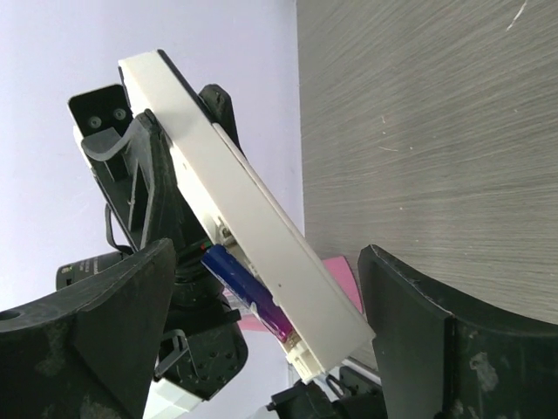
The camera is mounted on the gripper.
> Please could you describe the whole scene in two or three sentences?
Two dark gripper fingers reach in from the bottom of the view, with a white plastic device between and above them. Black mechanical parts, which look like another robotic gripper, are behind the device on the left. A grey wood-grain surface fills the right side, a plain pale area fills the upper left, and something pink shows behind the device.
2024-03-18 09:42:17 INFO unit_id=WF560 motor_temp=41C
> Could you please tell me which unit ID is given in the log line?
The unit ID is WF560.
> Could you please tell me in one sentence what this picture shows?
A close-up from a gripper's camera shows a white plastic device with a blue and purple battery in it, with black robotic parts behind it and a grey wood-grain surface alongside.
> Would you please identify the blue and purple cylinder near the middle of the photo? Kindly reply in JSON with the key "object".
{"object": "battery"}
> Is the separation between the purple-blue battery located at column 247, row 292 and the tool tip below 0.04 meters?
Yes
